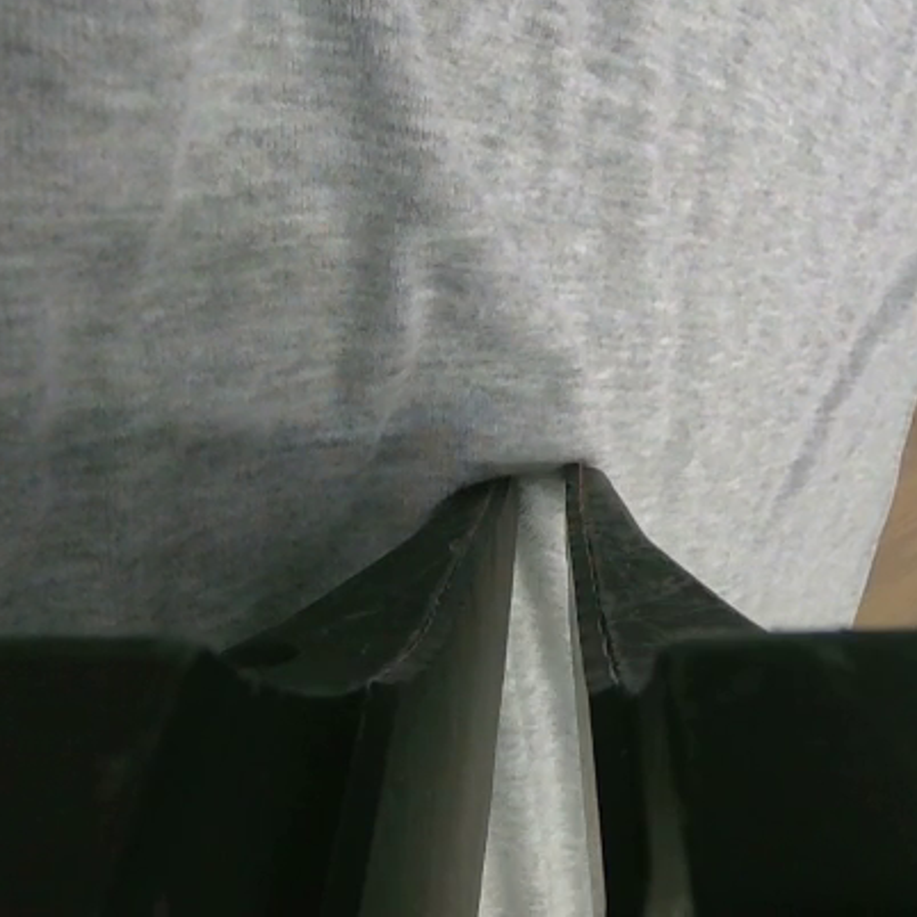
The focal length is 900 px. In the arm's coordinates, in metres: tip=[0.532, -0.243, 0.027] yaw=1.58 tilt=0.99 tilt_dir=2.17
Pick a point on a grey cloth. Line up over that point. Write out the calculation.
Grey cloth: pixel (315, 176)
Where the gripper would land: (520, 472)
Offset right in the picture ≈ -0.033 m
Offset up in the picture ≈ 0.055 m
Picture right, in the arm's axes = (cos(yaw), sin(yaw)) = (cos(1.58), sin(1.58)) = (-0.009, 1.000)
Picture up, in the arm's axes = (-sin(yaw), cos(yaw)) = (-1.000, -0.009)
Move = offset right × picture right + offset up × picture up = -0.033 × (-0.009, 1.000) + 0.055 × (-1.000, -0.009) = (-0.055, -0.033) m
New position = tip + move = (0.532, -0.243) + (-0.055, -0.033) = (0.477, -0.276) m
Distance to move = √((-0.055)² + (-0.033)²) = 0.064 m
Lined up before the move (within 0.02 m)? 0.064 ≥ 0.02, so no
